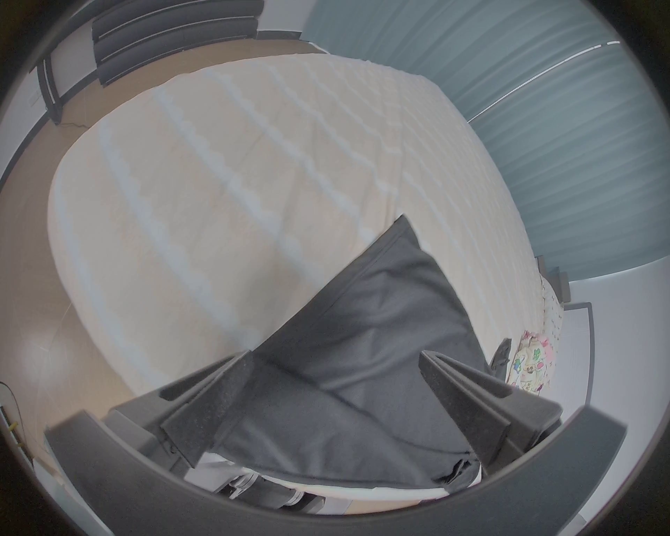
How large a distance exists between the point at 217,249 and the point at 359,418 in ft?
0.65

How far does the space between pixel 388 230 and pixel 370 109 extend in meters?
0.26

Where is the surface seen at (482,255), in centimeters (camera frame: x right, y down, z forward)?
(32.8, -2.7, 33.6)

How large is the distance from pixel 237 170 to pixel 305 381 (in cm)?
19.8

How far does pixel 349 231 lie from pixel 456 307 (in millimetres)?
198

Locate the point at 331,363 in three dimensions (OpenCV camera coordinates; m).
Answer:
(-0.003, 0.083, 0.147)

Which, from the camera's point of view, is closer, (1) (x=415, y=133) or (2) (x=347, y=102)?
(2) (x=347, y=102)

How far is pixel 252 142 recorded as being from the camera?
158mm

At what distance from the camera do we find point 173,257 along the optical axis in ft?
0.37

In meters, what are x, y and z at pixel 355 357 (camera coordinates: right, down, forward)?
(0.019, 0.083, 0.158)

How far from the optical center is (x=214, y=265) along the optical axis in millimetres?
126

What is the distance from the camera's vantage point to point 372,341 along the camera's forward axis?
169 mm

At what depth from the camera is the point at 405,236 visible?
7.97 inches

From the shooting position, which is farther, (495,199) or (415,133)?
(495,199)

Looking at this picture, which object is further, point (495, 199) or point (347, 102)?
point (495, 199)

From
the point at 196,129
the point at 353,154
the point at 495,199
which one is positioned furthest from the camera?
the point at 495,199

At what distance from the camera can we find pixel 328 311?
0.513 ft

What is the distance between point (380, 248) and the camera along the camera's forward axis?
0.622ft

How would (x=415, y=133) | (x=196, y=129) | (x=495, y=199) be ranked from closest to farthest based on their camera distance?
(x=196, y=129) < (x=415, y=133) < (x=495, y=199)

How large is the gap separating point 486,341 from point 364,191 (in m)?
0.39

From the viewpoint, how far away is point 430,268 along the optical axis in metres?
0.21

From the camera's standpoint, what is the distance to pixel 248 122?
160 mm
